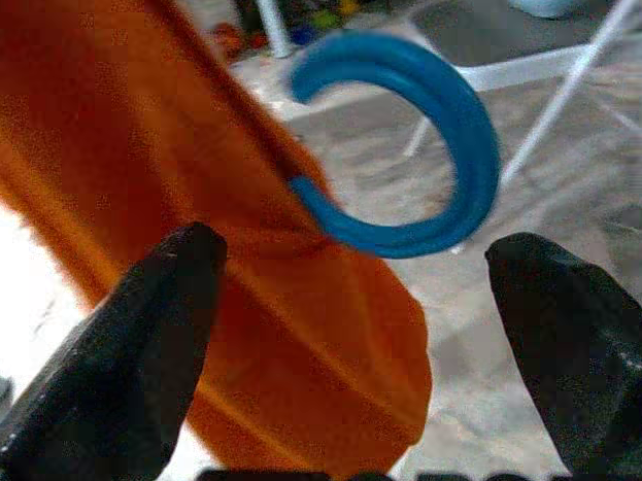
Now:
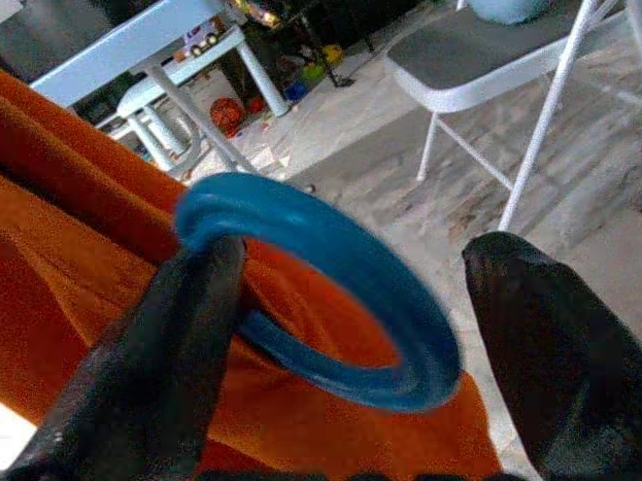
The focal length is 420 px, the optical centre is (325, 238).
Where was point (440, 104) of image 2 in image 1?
hidden
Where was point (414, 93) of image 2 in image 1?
hidden
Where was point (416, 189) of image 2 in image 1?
[402, 163]
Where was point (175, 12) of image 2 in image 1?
out of view
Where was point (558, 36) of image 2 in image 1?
[581, 41]
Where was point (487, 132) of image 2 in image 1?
hidden
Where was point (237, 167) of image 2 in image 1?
hidden
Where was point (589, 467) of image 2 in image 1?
on the gripper
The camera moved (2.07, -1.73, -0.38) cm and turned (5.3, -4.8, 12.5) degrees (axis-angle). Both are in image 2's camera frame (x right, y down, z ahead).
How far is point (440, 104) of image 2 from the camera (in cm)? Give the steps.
In image 1: hidden, so can't triangulate
Estimated depth ≈ 72.4 cm
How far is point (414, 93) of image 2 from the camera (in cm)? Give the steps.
In image 1: hidden, so can't triangulate
Estimated depth ≈ 80.0 cm
